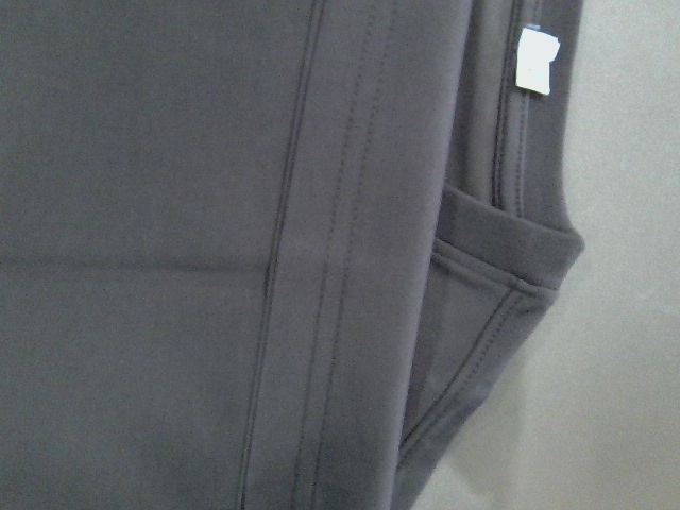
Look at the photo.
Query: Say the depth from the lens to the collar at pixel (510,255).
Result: Around 15.5cm.
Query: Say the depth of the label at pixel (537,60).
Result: Around 15.4cm.
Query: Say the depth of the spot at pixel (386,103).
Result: Around 14.5cm.
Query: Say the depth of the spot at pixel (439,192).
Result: Around 14.7cm.
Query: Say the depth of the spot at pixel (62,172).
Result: Around 13.6cm.
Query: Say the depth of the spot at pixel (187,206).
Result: Around 14.1cm.
